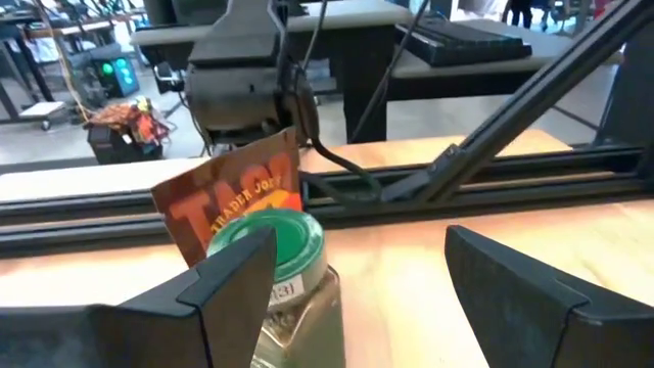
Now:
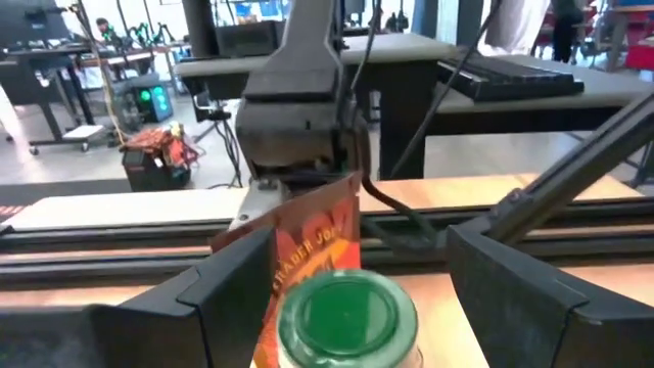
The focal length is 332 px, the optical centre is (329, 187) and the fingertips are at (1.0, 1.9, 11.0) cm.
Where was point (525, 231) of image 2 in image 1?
[460, 183]
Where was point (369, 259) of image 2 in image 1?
[321, 213]
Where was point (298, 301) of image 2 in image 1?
[231, 233]
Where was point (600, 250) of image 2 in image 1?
[528, 198]
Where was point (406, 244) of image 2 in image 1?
[354, 200]
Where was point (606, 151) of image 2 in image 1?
[526, 106]
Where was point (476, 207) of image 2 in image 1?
[421, 164]
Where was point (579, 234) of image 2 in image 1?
[511, 184]
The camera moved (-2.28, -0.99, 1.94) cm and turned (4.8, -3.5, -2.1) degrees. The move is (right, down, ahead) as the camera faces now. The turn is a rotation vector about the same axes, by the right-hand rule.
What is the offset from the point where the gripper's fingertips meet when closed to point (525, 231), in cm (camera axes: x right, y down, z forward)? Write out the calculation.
Same point in image 1: (460, 183)
Lens distortion: small
With the camera's turn undone = (460, 183) rotated by (-4.8, 3.5, 2.1) degrees = (484, 216)
Parallax in x = 484 - 525 = -41 px
Pixels from centre = 484 - 329 = 155 px
Depth = (focal length × move right - pixels from centre × move ahead) / parallax = (332 × (-2.28) - 155 × 1.94) / (-41) = (-756.96 - 300.7) / (-41) = -1057.66 / (-41) = 25.8 cm
Right of the camera ≈ 15.4 cm
Down from the camera ≈ 3.5 cm
From the fingertips = (right, down, depth) - fingertips = (15.4, 3.5, 25.8) - (1.0, 1.9, 11.0) = (14.4, 1.6, 14.8) cm
Between the fingers? no
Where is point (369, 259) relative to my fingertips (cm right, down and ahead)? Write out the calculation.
Same point in image 1: (321, 213)
Lens distortion: small
With the camera's turn undone = (321, 213) rotated by (-4.8, 3.5, 2.1) degrees = (340, 241)
Parallax in x = 340 - 369 = -29 px
Pixels from centre = 340 - 329 = 11 px
Depth = (focal length × move right - pixels from centre × move ahead) / parallax = (332 × (-2.28) - 11 × 1.94) / (-29) = (-756.96 - 21.34) / (-29) = -778.3 / (-29) = 26.8 cm
Right of the camera = (x - centre x) × depth / focal length = (369 - 329) × 26.8 / 332 = 3.2 cm
Down from the camera = (y - centre y) × depth / focal length = (259 - 187) × 26.8 / 332 = 5.8 cm
From the fingertips = (right, down, depth) - fingertips = (3.2, 5.8, 26.8) - (1.0, 1.9, 11.0) = (2.2, 3.9, 15.8) cm
Between the fingers? no
